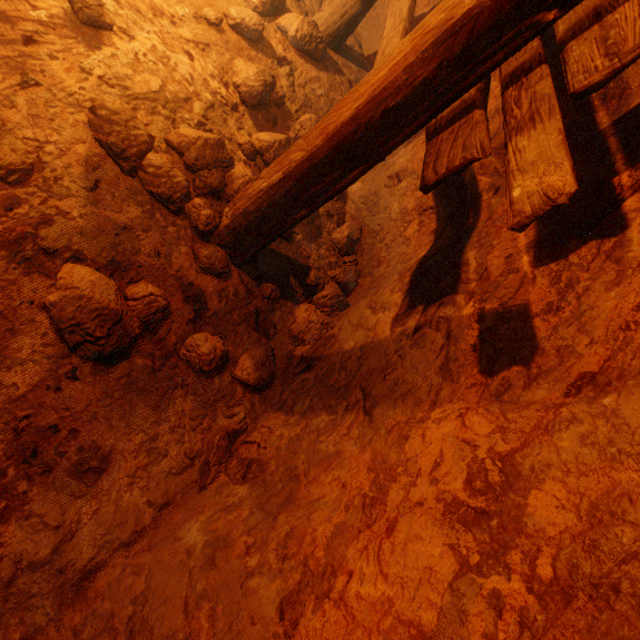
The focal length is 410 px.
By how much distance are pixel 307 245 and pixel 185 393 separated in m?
1.36

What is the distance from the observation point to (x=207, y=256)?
6.98ft

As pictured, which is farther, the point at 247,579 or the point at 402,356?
the point at 402,356

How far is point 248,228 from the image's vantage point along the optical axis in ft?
6.73

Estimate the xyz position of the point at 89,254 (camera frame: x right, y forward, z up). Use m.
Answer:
(-1.03, 1.87, 0.30)

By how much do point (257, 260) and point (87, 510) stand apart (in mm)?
1463

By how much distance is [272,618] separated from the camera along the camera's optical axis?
1.16 meters

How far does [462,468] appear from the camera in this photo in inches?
48.4

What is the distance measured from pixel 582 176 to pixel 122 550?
7.43 feet

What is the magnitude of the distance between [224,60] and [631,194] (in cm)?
267

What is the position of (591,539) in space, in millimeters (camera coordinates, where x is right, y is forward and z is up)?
(570, 888, -456)

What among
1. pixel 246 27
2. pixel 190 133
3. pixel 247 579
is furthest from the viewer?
pixel 246 27

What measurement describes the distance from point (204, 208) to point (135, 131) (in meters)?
0.47

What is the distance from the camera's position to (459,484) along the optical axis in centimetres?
120

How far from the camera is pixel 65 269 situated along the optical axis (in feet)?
5.70

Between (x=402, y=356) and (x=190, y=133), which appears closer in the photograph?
(x=402, y=356)

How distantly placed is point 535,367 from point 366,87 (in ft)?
3.72

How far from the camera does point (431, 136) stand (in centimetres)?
146

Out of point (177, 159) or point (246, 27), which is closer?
point (177, 159)

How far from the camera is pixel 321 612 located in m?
1.12

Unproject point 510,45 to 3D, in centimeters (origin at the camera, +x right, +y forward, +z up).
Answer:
(55, 113, 80)

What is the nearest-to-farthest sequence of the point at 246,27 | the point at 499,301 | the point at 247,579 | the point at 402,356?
the point at 247,579 < the point at 499,301 < the point at 402,356 < the point at 246,27

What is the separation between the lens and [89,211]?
73.7 inches
